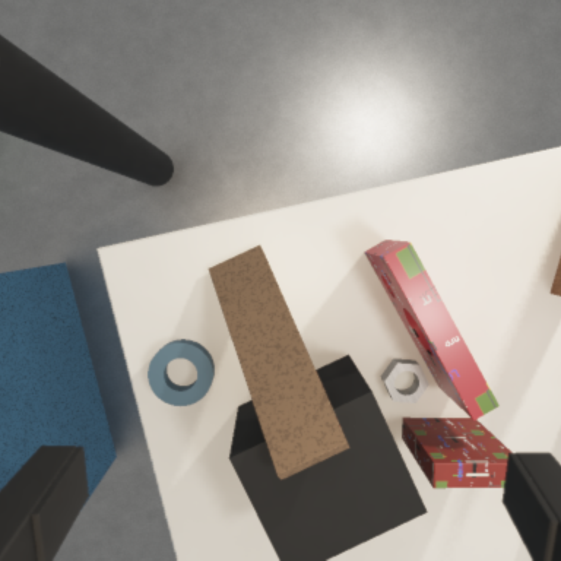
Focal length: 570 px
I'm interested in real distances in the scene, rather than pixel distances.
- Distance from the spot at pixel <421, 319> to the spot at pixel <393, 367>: 101 mm
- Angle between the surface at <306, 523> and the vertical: 90 degrees
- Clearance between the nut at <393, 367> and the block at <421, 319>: 8 mm
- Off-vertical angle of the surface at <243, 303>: 45 degrees
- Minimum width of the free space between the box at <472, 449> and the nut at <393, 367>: 21 mm
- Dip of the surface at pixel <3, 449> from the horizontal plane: 90 degrees
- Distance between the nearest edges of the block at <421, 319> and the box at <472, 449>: 31 mm
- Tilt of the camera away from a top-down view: 5 degrees
